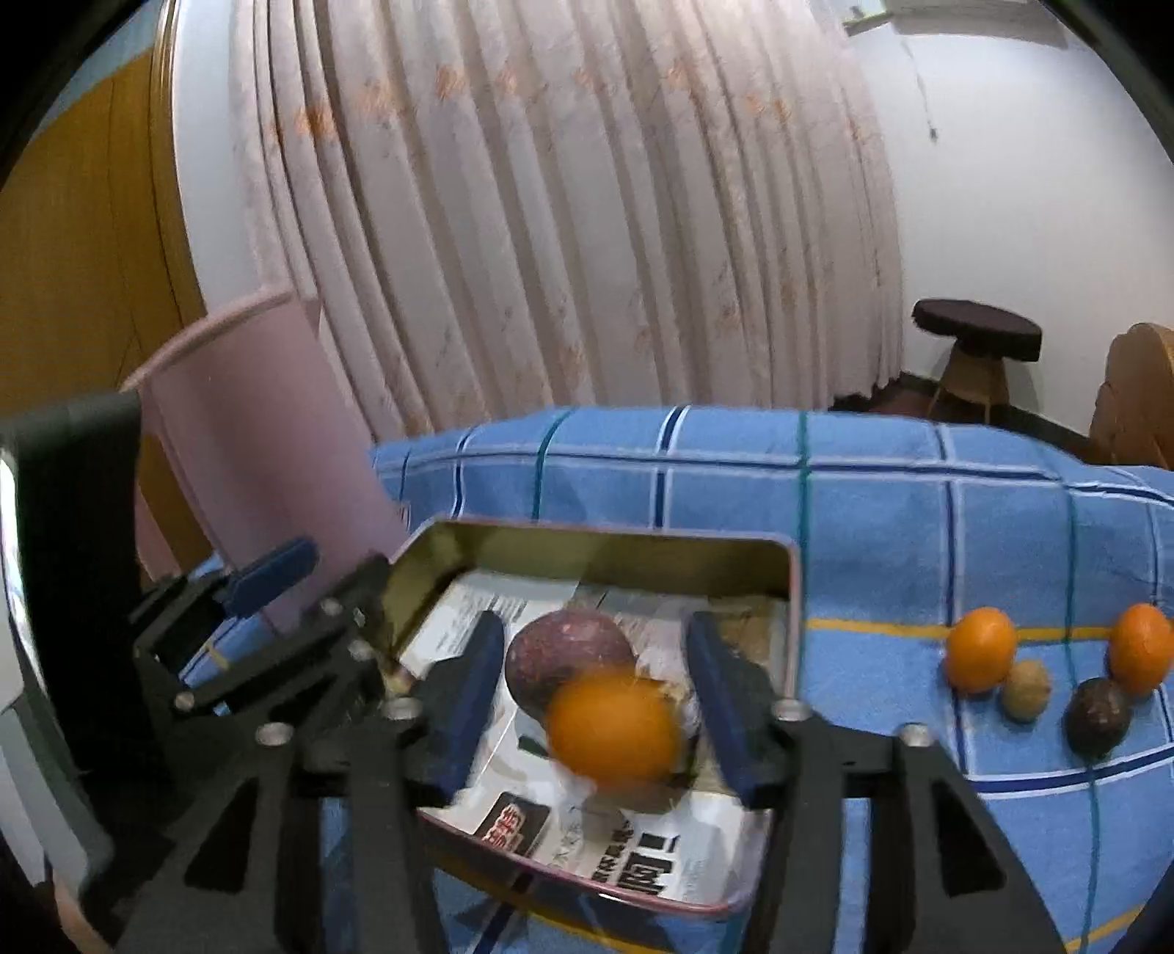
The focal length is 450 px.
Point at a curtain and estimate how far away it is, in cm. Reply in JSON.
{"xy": [573, 221], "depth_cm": 91.1}
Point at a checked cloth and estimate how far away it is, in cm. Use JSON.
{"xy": [918, 514], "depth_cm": 17.6}
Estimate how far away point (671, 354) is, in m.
1.151
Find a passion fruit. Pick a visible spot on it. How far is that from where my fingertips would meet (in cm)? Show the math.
Where the fingertips would meet: at (595, 629), depth ≈ 12.9 cm
Passion fruit: at (569, 650), depth ≈ 15.3 cm
Ahead = object depth − fingertip depth = 15.3 − 12.9 = 2.4 cm
Right of the fingertips ≈ -0.9 cm
Down from the fingertips ≈ 1.4 cm
Distance = √(ahead² + right² + down²) = √(2.4² + (-0.9)² + 1.4²) = 2.9 cm
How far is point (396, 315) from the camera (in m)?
0.773
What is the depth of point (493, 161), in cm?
72.1
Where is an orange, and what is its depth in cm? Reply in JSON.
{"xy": [615, 727], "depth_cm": 11.6}
